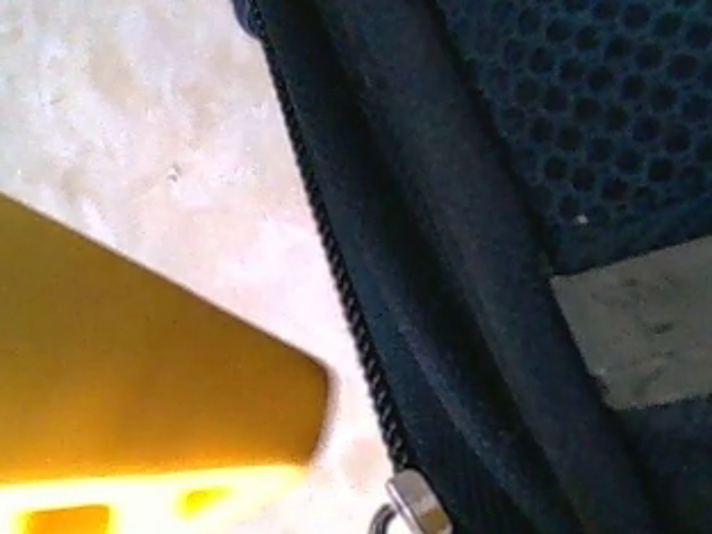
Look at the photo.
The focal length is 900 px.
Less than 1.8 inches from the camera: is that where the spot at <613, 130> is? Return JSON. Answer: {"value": false}
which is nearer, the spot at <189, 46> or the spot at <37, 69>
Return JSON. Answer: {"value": "spot at <189, 46>"}
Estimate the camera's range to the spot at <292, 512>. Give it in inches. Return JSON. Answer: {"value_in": 9.0}
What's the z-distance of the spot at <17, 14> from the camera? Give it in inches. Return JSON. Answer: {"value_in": 12.2}
